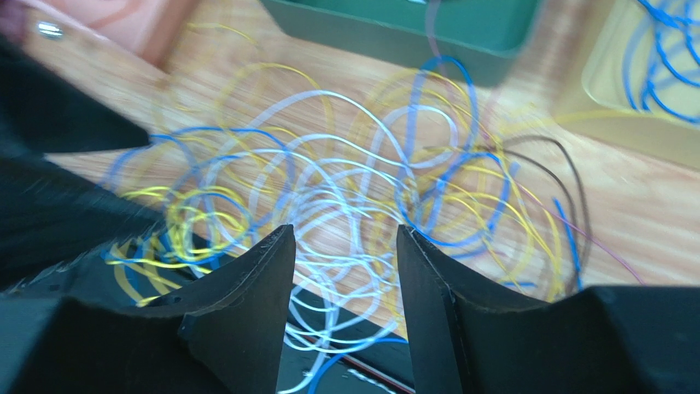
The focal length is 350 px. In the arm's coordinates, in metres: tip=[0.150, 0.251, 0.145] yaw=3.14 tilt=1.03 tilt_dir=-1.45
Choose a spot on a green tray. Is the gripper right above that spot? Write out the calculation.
Green tray: pixel (395, 36)
Going straight down, the gripper lands at: (380, 239)
Offset right in the picture ≈ 0.019 m
Offset up in the picture ≈ 0.141 m
Picture right, in the arm's axes = (cos(yaw), sin(yaw)) = (cos(3.14), sin(3.14)) = (-1.000, 0.002)
Picture up, in the arm's axes = (-sin(yaw), cos(yaw)) = (-0.002, -1.000)
Move = offset right * picture right + offset up * picture up = 0.019 * (-1.000, 0.002) + 0.141 * (-0.002, -1.000) = (-0.019, -0.141) m
Target = tip + move = (0.150, 0.251) + (-0.019, -0.141) = (0.131, 0.110) m
Distance to move = sqrt((-0.019)^2 + (-0.141)^2) = 0.142 m
Lined up (within 0.02 m)? 0.142 >= 0.02, so no
